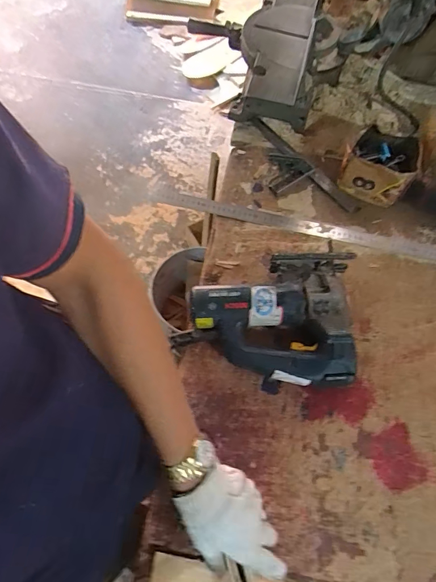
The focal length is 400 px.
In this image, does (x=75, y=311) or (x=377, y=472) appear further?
(x=377, y=472)

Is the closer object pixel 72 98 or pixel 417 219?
pixel 417 219

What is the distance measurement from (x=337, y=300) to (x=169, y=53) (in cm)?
174.2

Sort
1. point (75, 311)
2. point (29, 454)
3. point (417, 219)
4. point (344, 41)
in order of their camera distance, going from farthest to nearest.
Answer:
point (344, 41) > point (417, 219) > point (75, 311) > point (29, 454)

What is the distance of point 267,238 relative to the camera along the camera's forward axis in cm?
69.2

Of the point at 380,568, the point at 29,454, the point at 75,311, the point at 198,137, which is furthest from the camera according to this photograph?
the point at 198,137

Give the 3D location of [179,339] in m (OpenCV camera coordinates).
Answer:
(-0.059, 0.074, 0.605)

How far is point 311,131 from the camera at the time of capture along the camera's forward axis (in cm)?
78.6

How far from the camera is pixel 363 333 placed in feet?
2.042

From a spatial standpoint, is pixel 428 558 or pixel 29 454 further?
pixel 428 558

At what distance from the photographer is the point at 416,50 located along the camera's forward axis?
0.733 metres

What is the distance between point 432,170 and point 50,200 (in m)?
0.701

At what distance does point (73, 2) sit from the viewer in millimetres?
2027

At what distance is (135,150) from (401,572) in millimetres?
1646

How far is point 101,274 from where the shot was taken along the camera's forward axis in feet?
1.096

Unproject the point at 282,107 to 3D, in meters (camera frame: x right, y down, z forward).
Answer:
(0.122, -0.347, 0.755)

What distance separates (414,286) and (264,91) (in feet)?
1.496

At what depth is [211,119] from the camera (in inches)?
67.56

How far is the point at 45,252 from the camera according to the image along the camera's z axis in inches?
10.92

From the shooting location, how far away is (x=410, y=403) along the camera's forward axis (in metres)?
0.580

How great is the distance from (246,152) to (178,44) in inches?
54.66

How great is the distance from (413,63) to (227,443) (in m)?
0.772

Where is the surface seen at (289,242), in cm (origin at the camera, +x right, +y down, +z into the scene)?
(12.5, -8.3, 69.2)
